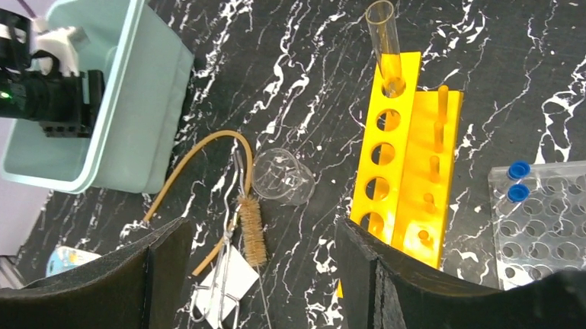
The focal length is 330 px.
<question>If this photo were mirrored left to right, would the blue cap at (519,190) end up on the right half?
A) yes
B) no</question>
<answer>B</answer>
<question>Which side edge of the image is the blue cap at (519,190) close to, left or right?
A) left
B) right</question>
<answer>B</answer>
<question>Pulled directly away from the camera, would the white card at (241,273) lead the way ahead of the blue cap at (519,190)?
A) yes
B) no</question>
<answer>A</answer>
